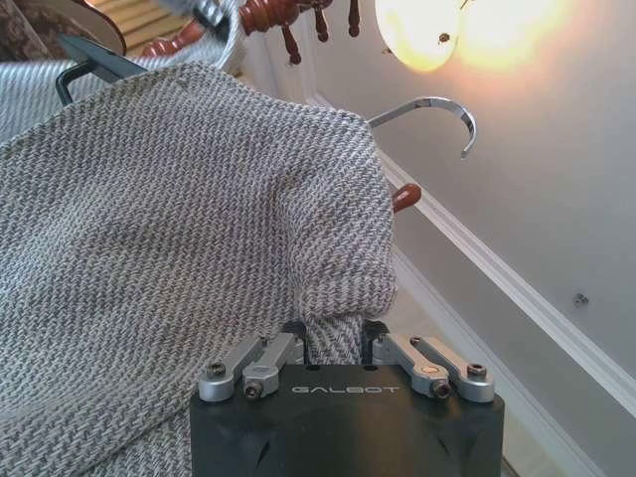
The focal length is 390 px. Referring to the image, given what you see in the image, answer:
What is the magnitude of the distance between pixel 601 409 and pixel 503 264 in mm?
1097

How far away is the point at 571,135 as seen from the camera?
1.871 metres

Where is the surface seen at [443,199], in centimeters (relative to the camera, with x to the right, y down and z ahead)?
(107.1, -34.7, 319.7)

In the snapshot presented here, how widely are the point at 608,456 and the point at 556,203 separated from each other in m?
1.924

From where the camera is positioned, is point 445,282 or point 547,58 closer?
point 547,58

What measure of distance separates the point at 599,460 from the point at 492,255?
166.2 centimetres

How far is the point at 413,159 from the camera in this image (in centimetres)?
329.9

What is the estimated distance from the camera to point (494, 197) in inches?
102.57

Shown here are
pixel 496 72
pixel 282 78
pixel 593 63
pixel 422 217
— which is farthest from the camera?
pixel 282 78

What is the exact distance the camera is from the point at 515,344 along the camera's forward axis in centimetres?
305.5

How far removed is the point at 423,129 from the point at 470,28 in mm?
916

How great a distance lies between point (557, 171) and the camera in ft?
6.726

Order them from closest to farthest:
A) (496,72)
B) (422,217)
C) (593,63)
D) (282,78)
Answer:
(593,63) < (496,72) < (422,217) < (282,78)

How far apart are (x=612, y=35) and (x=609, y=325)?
160.4 cm

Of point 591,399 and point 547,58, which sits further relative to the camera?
point 591,399

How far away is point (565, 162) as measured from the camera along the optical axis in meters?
1.978

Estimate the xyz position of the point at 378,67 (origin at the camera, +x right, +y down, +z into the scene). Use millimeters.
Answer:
(516, -1394, 3095)

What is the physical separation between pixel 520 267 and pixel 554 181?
83.1 cm

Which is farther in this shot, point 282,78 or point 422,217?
point 282,78

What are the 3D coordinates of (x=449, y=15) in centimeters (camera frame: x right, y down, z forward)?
(58.5, -97.3, 165.8)

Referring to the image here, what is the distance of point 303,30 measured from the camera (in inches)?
150.04

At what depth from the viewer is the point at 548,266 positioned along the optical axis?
247.3cm

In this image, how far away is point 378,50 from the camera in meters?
2.957
